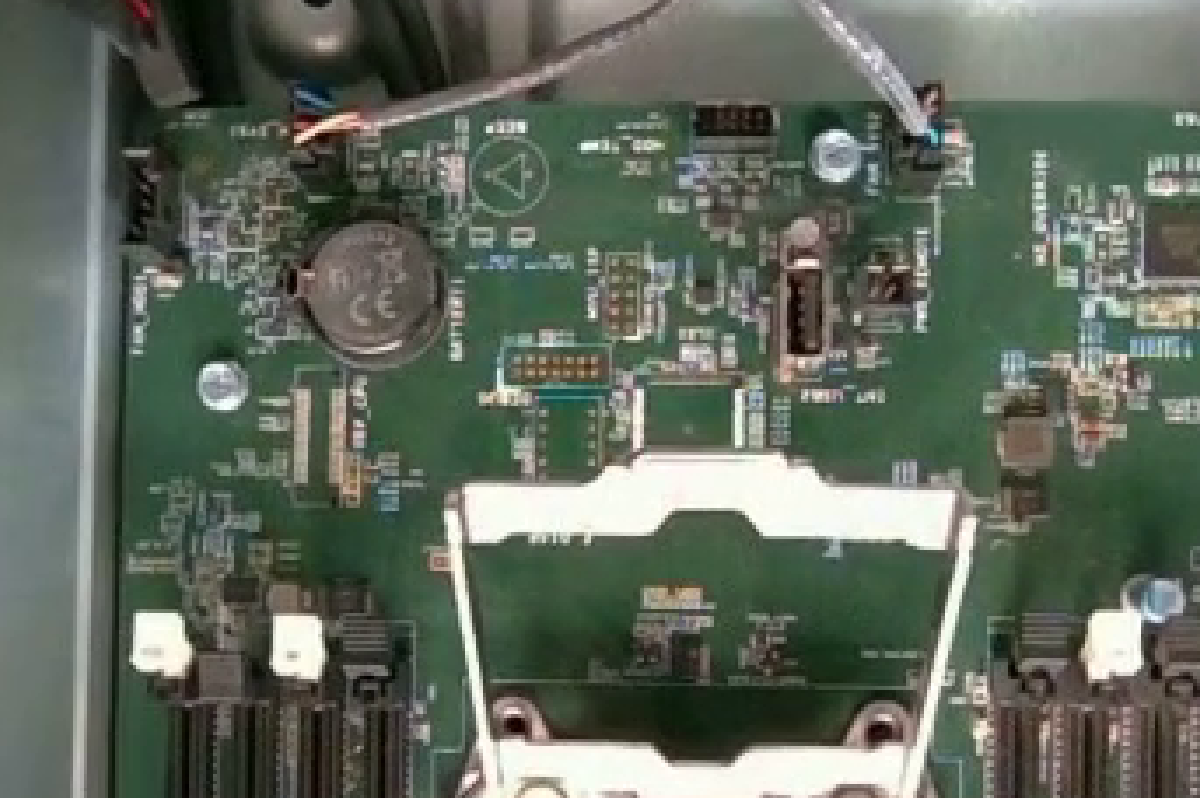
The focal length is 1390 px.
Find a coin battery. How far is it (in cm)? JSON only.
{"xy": [365, 288], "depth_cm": 20.9}
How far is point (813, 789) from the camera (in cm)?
20.1
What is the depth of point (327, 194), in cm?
21.7
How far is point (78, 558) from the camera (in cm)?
21.0
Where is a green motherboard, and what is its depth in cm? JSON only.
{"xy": [631, 267], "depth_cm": 21.3}
